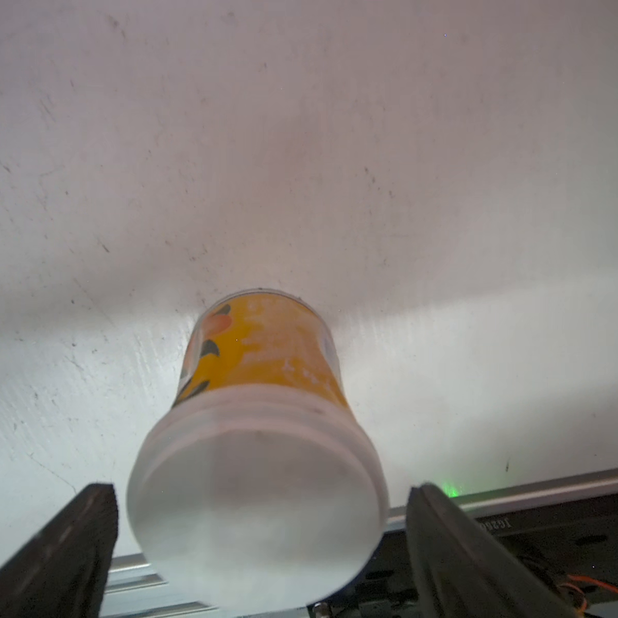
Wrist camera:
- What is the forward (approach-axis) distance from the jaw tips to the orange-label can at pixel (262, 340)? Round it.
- Measured along the approach axis, the fingertips are short of the orange-label can at pixel (262, 340) by 3cm.
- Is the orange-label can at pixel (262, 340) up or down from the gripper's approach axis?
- For pointing at the orange-label can at pixel (262, 340), the required vertical shift in the end effector's frame is up.
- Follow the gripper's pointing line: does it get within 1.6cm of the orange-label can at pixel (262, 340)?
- No.
